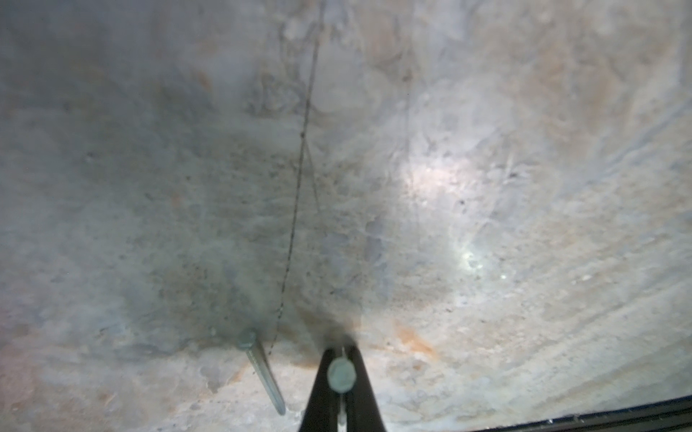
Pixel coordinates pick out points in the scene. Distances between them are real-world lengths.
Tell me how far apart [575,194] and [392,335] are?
7.0 cm

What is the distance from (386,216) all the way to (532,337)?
0.088 metres

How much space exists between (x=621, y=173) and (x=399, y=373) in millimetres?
98

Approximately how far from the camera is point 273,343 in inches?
3.49

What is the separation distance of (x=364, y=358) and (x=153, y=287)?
7.7 cm

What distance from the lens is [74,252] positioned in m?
0.063

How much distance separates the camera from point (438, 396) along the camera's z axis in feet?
0.396

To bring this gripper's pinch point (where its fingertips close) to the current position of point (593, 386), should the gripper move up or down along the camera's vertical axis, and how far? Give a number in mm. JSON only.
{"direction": "down", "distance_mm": 31}

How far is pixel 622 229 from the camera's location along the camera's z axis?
73mm

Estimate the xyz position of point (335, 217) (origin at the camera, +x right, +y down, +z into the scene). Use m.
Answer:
(-0.002, -0.001, 0.063)

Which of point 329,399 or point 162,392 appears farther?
point 162,392

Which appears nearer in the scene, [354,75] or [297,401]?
[354,75]

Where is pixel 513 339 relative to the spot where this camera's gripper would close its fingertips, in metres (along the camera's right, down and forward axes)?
(0.070, -0.005, 0.004)

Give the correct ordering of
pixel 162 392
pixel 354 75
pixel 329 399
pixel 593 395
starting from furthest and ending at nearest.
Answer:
pixel 593 395
pixel 162 392
pixel 329 399
pixel 354 75

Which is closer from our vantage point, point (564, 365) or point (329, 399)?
point (329, 399)

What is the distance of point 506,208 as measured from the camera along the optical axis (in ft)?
0.216

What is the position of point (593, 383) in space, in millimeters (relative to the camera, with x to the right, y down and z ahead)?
(132, 80, 126)

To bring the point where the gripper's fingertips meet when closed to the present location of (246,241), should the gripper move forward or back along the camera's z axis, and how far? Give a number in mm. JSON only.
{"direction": "back", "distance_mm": 30}

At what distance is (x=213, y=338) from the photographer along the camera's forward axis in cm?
8.5

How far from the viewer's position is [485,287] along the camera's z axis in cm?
8.2

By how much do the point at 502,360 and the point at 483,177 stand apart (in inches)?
3.55

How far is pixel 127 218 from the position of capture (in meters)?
0.059

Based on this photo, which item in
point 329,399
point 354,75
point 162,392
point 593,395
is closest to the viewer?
point 354,75

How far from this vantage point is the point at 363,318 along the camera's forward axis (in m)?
0.085

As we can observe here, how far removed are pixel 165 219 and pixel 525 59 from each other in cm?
8.6

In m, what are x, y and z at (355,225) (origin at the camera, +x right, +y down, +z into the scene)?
(0.004, 0.001, 0.065)

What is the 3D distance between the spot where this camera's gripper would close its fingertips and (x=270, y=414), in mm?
55
